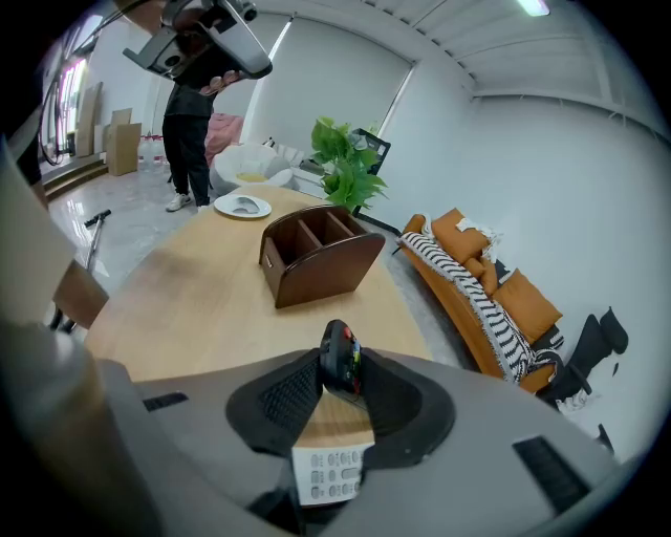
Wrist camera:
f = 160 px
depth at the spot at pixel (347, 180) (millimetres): 367
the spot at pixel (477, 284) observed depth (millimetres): 1038
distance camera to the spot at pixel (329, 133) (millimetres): 342
